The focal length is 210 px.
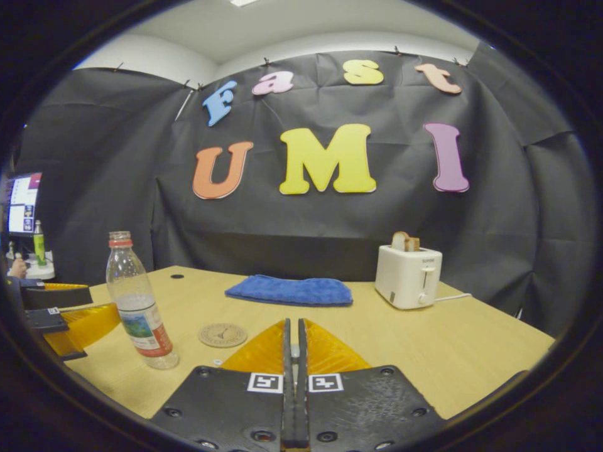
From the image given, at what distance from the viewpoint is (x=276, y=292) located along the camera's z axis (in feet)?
1.813

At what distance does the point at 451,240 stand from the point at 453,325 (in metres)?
0.408

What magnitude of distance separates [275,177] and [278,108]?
43.0 cm

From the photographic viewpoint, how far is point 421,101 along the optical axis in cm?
60.1

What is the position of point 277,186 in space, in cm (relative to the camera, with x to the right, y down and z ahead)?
(-9.8, -18.1, 79.7)

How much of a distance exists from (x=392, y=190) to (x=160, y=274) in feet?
3.251

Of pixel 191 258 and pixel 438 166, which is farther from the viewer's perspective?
pixel 191 258

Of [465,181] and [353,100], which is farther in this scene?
[353,100]

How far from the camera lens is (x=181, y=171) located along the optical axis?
35.76 inches

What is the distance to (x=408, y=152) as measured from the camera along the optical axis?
0.634m

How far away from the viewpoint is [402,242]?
0.542 meters

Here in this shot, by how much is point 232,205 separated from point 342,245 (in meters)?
0.494

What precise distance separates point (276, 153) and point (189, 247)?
2.166ft

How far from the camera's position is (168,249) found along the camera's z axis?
0.909 m

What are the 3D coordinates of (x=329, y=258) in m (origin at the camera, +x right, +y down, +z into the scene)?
(0.104, 0.138, 0.729)

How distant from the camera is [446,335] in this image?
0.277 metres

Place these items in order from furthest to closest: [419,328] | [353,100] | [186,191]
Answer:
1. [186,191]
2. [353,100]
3. [419,328]

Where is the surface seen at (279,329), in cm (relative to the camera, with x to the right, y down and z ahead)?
(-1.5, 8.2, 12.2)

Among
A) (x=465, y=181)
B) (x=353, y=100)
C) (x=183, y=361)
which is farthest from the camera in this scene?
(x=353, y=100)

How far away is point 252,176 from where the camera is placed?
829mm

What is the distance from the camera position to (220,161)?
0.884m

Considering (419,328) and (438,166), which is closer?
(419,328)

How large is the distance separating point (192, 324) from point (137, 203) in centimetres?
83.9
